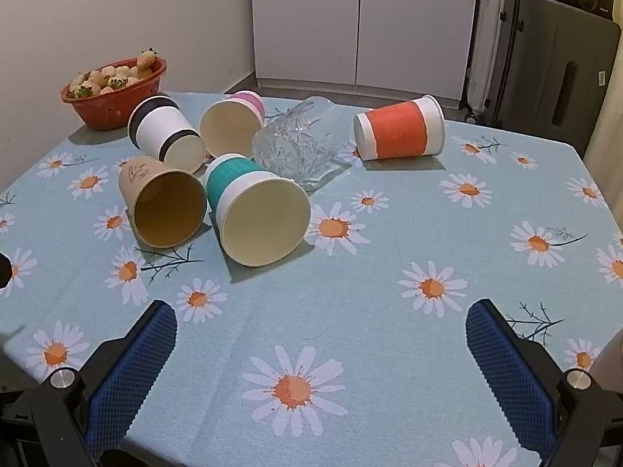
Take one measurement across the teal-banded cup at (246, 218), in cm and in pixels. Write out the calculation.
Real size ≈ 7.0 cm
Edges: (228, 255), (270, 172)
Apparent size = sqrt((270 - 228)^2 + (255 - 172)^2) = 93 px
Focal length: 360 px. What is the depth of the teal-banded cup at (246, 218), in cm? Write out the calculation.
Distance = focal length * real size / apparent size = 360 * 7.0 / 93 = 27.1 cm
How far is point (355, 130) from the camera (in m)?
0.41
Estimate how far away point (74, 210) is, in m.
0.34
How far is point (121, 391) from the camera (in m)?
0.07
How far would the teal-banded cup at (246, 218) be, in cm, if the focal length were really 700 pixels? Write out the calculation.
Distance = focal length * real size / apparent size = 700 * 7.0 / 93 = 52.7 cm
